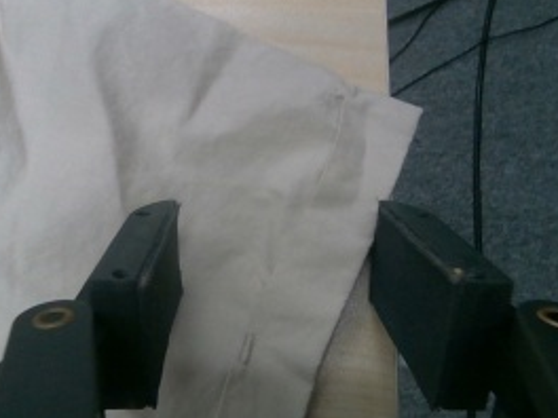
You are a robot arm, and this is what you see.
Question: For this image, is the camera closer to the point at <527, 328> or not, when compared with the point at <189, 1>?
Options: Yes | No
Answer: Yes

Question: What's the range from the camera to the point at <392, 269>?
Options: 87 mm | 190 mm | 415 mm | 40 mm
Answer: 87 mm

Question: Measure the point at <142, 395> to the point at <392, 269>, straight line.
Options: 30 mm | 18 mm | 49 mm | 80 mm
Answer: 49 mm

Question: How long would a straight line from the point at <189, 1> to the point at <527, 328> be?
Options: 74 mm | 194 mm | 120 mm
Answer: 120 mm

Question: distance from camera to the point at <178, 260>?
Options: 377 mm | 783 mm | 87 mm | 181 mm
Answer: 87 mm

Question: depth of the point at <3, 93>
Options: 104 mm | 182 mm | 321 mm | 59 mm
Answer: 104 mm

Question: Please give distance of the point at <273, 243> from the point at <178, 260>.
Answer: 19 mm.

